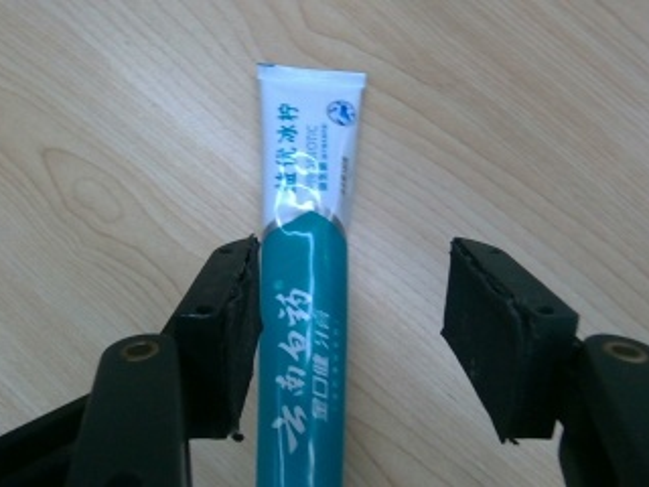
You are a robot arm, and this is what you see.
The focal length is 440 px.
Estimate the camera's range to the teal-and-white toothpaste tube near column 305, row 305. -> 15.5 centimetres
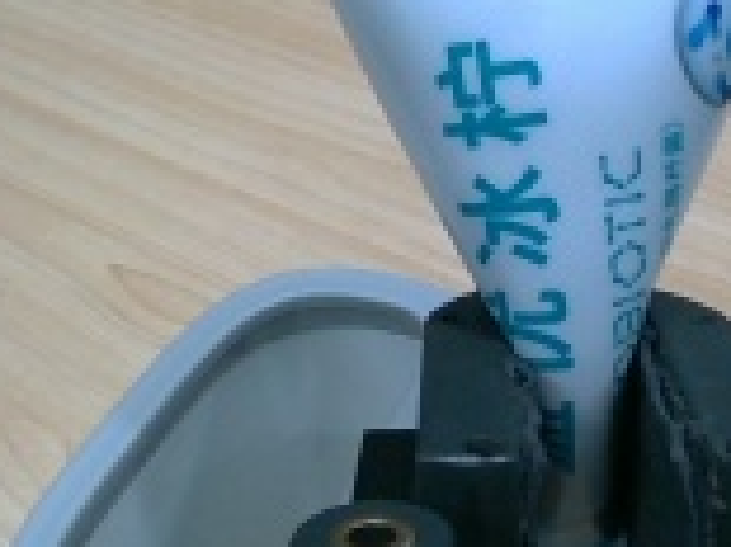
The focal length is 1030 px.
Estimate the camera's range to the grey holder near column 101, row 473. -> 13.8 centimetres
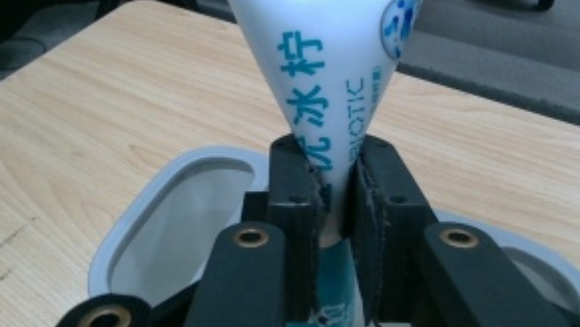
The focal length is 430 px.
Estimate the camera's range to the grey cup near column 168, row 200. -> 16.7 centimetres
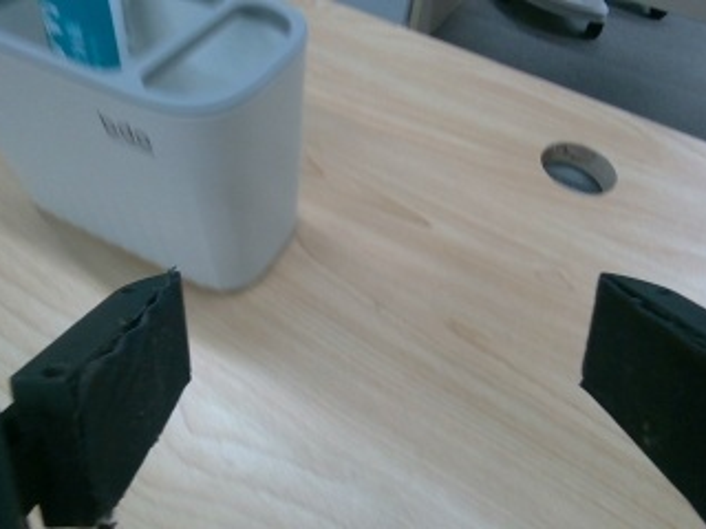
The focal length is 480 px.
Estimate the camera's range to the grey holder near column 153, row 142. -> 16.3 centimetres
